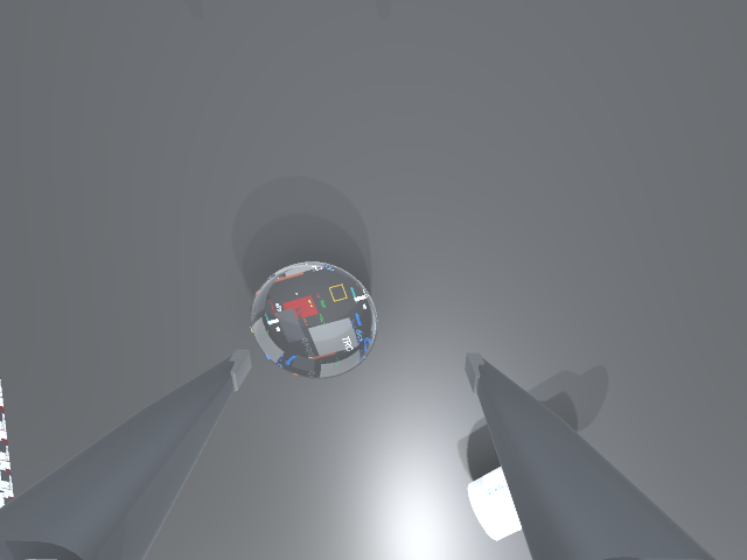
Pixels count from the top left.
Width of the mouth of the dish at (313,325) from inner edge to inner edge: 3.3 inches
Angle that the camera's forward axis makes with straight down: 21°
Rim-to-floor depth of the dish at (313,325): 0.6 inches
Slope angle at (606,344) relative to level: 0°
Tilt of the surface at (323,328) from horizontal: 0°
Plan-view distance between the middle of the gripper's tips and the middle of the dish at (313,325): 1.9 inches
